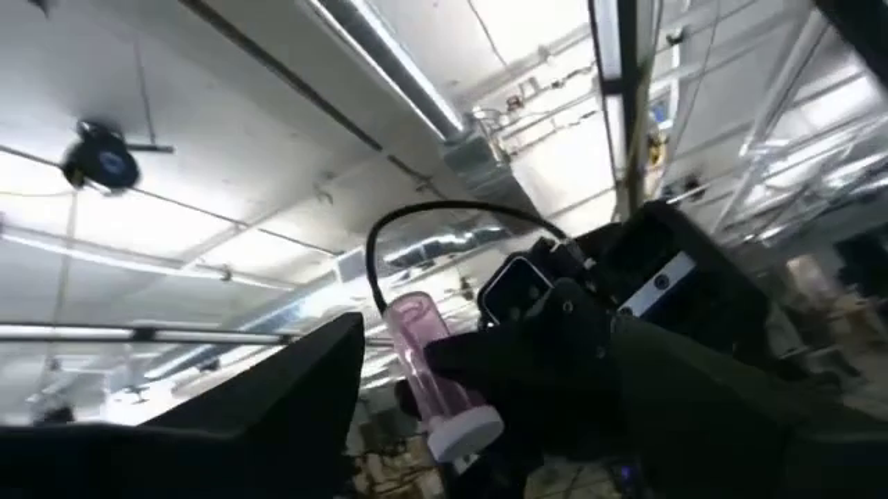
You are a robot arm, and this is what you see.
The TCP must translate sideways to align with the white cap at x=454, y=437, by 0.8 cm to the left.
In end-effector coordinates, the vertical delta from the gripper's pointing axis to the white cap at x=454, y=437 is 5.1 cm down.
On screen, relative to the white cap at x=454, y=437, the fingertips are higher.
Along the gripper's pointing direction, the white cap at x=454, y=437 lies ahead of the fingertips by 2.1 cm.
